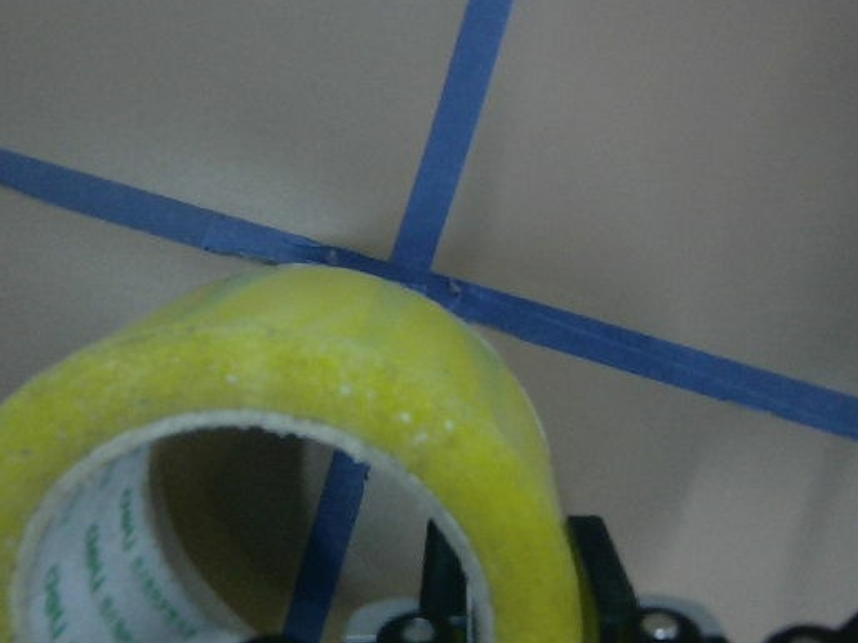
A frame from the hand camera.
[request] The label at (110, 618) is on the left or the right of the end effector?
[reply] The answer is left.
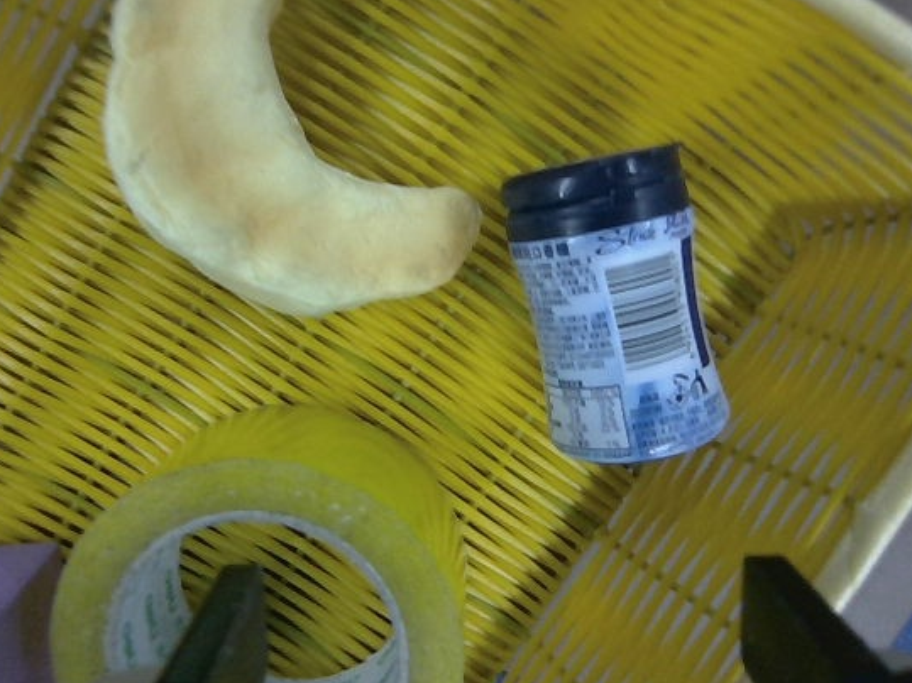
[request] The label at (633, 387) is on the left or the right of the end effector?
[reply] The answer is right.
